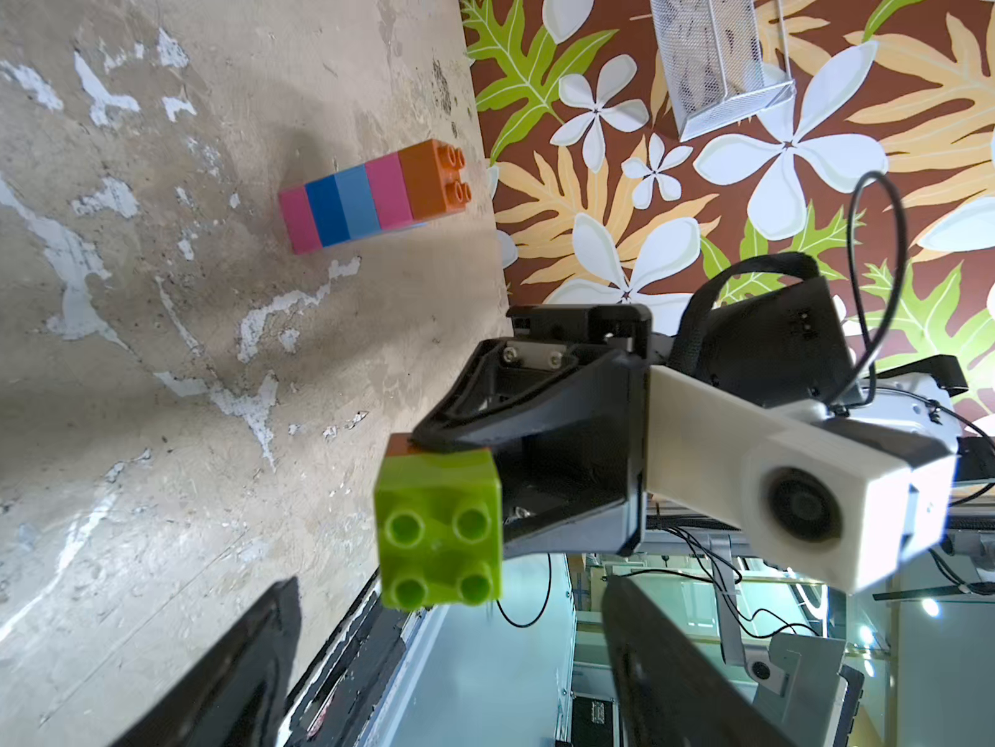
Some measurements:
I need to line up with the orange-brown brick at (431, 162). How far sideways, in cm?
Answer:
1.2cm to the left
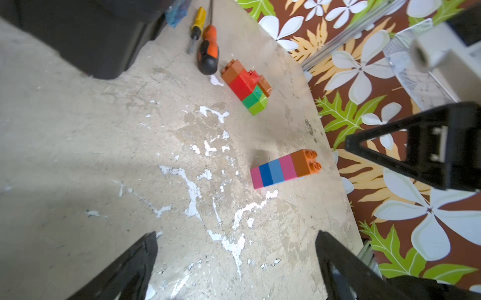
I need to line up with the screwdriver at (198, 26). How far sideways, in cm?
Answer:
6.9cm to the left
